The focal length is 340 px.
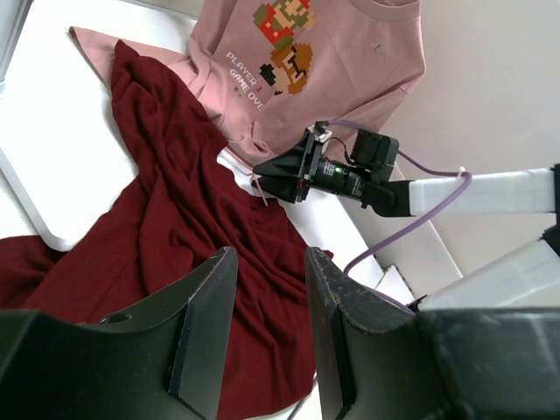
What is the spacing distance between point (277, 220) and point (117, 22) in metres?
0.42

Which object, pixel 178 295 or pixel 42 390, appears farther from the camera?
pixel 178 295

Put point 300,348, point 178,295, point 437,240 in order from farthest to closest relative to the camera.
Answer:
point 437,240
point 300,348
point 178,295

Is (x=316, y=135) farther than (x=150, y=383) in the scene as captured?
Yes

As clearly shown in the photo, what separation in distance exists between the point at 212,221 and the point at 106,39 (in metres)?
0.33

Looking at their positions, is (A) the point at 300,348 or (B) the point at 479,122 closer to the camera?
(A) the point at 300,348

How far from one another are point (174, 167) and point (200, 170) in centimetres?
4.3

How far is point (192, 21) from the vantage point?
28.58 inches

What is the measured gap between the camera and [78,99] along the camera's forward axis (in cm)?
43.8

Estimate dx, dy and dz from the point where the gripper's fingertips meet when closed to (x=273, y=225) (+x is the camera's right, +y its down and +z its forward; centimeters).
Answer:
(-0.9, 0.1, 42.0)

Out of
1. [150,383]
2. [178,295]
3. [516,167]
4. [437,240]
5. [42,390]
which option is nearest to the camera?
[42,390]

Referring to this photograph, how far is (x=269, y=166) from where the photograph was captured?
1.883 ft

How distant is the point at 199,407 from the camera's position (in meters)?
0.09

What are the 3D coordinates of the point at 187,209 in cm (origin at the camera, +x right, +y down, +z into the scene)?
(-12.5, -0.7, 45.2)

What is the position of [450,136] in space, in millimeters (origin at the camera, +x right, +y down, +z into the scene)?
(355, -165, 720)

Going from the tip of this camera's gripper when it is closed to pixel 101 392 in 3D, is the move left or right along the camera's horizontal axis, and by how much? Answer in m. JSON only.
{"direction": "left", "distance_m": 0.019}

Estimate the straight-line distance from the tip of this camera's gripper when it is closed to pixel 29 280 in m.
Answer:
0.26

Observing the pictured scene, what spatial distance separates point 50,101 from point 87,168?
9.5 cm

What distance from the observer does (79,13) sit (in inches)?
20.02

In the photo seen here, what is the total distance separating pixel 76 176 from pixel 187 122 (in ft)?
0.55

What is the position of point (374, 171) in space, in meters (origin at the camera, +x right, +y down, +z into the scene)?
(0.148, -0.071, 0.555)

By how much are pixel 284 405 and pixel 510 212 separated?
382mm

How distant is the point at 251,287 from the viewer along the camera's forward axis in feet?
1.53

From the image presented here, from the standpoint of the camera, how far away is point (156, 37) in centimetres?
61.2

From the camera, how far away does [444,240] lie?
0.79 metres

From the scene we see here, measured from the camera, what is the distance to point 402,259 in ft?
2.77

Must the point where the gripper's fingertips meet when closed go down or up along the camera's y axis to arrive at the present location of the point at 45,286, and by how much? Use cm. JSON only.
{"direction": "down", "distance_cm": 4.6}
